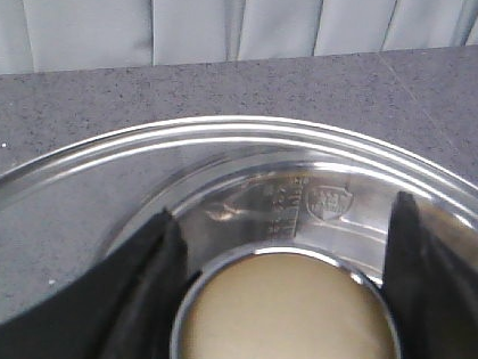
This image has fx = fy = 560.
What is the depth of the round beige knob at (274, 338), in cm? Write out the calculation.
True size ~ 3.9 cm
Edges: (172, 338), (396, 338)
Size in the image = 396 - 172 = 224 px
Distance = focal length * true size / size in the image = 560 * 3.9 / 224 = 9.8 cm
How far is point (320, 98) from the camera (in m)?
0.609
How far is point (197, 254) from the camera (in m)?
0.176
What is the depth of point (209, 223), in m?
0.181
